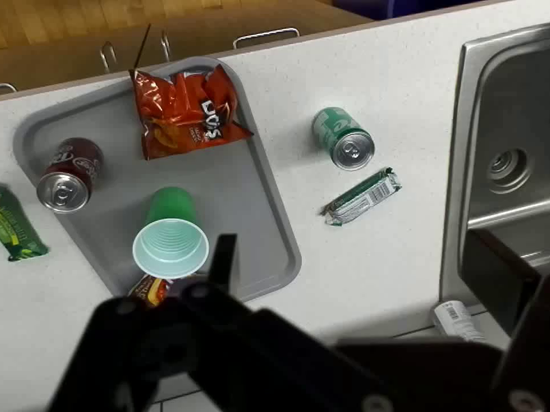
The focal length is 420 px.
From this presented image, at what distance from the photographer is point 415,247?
0.77 meters

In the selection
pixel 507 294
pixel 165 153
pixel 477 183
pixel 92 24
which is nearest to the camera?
pixel 507 294

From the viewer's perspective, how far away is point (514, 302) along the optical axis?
0.416 ft

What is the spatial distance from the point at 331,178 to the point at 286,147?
9.5cm

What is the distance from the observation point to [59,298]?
0.67 m

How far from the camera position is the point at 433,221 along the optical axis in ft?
2.46

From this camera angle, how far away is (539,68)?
2.568 ft

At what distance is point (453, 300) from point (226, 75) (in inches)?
26.21

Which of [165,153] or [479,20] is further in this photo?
[479,20]

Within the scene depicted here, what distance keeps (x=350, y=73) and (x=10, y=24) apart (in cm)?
112.2

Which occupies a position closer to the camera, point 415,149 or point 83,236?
point 83,236

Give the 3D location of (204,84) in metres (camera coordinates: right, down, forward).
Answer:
(-0.083, -0.143, 0.490)

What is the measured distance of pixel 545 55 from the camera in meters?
0.77

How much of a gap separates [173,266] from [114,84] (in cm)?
24.2

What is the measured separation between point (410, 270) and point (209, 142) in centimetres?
47.7

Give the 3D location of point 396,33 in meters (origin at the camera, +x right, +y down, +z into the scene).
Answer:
(0.164, -0.234, 0.565)

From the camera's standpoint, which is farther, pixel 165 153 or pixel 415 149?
pixel 415 149

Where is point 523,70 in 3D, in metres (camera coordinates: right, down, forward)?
(0.463, -0.253, 0.777)

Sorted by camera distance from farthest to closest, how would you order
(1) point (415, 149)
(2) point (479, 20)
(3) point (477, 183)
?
(3) point (477, 183)
(1) point (415, 149)
(2) point (479, 20)

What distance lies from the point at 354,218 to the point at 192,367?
0.59 meters

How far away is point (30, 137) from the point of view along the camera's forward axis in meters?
0.53

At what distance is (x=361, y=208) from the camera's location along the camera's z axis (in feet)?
2.21

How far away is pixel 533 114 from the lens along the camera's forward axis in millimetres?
833
